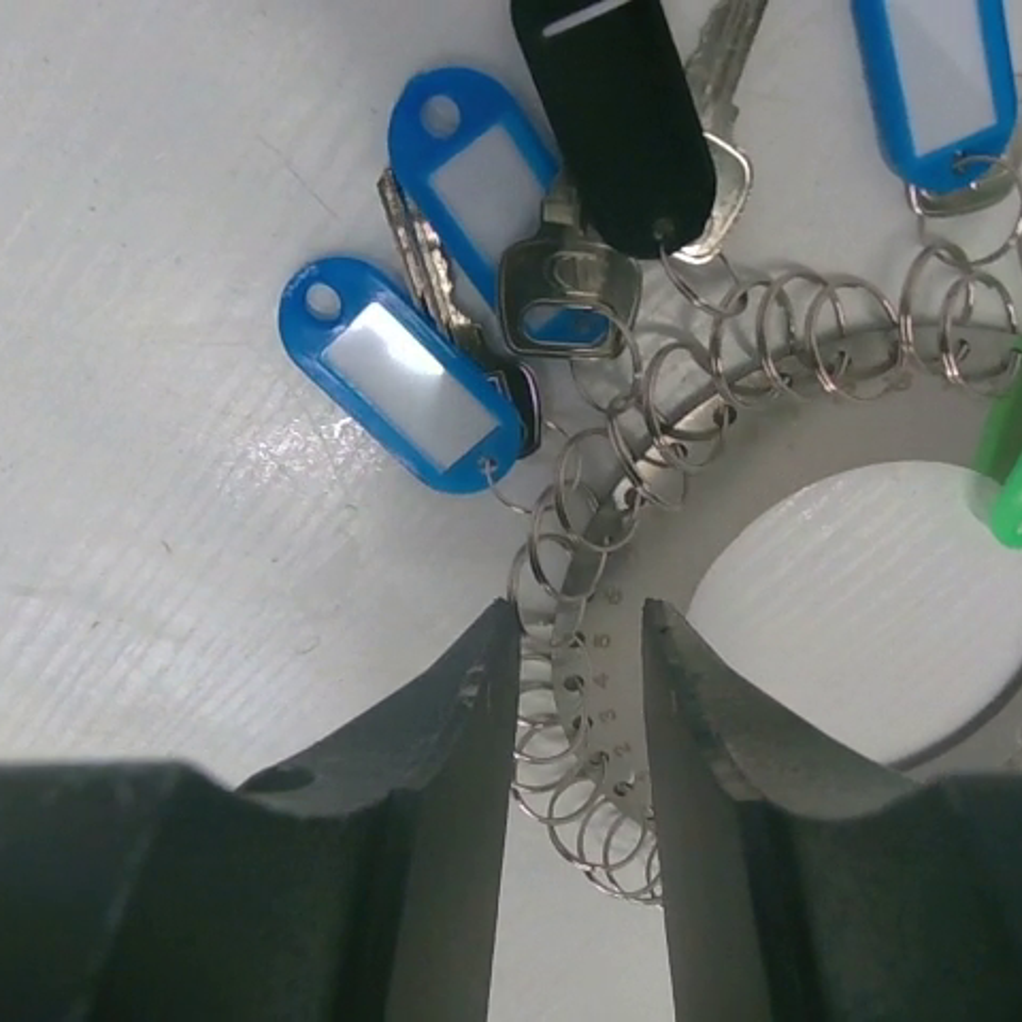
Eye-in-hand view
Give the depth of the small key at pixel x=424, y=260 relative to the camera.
That's 137 millimeters.
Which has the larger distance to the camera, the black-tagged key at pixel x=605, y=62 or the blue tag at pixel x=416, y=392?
The blue tag is further away.
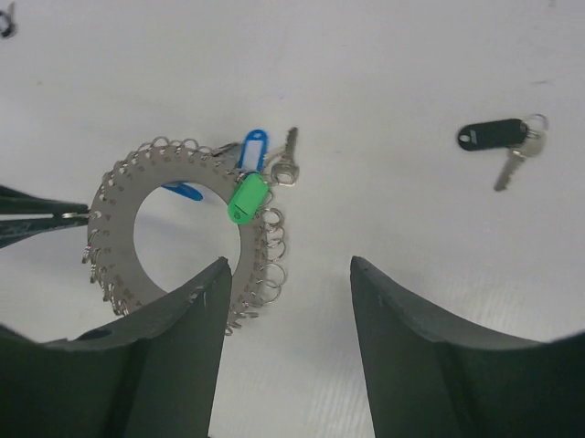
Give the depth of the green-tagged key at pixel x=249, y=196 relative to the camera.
That's 276 millimeters.
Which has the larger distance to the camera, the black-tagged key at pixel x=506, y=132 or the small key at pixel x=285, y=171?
The small key is further away.
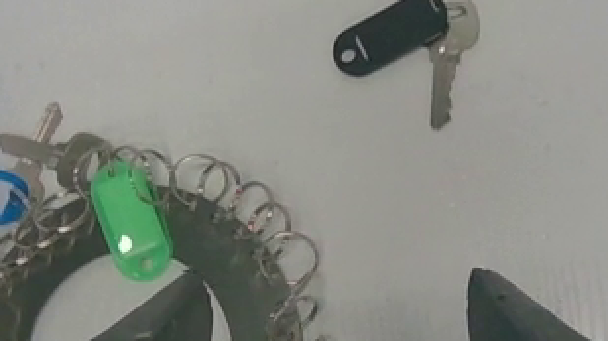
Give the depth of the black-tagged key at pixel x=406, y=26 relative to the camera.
That's 302 millimeters.
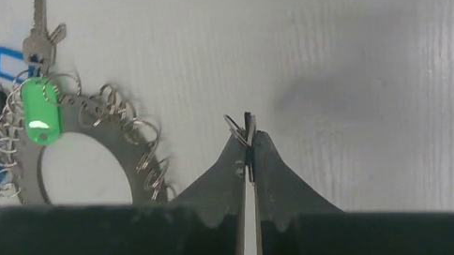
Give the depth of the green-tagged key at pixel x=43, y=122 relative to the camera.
That's 251 millimeters.
